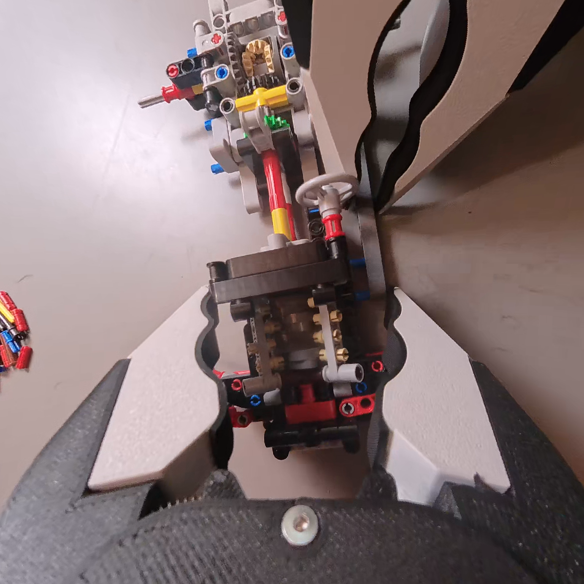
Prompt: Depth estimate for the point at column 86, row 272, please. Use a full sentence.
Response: From the viewpoint of this photo, the point at column 86, row 272 is 8.0 in away.

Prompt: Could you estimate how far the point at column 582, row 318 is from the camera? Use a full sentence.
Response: Along the camera's viewing axis, the point at column 582, row 318 is 5.1 in out.

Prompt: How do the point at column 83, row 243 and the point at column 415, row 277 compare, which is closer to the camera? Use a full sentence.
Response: Comparing the point at column 83, row 243 with the point at column 415, row 277, the nearer to the camera is the point at column 415, row 277.

